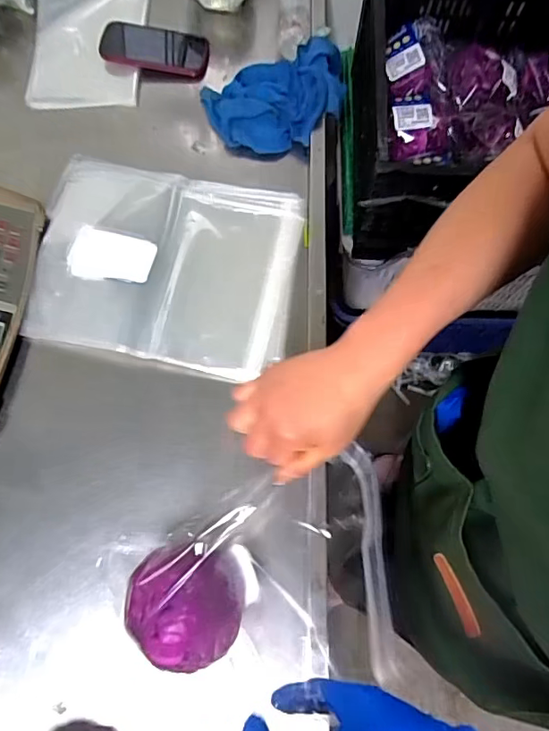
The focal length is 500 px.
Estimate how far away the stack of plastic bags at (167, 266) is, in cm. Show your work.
Endpoints: (39, 251), (292, 294)
Physical span ≈ 35.2 cm
Span in the image = √((292 - 39)² + (294 - 251)²) = 257 px
Depth = focal length · physical span / span in the image = 500 · 35.2 / 257 = 68.5 cm
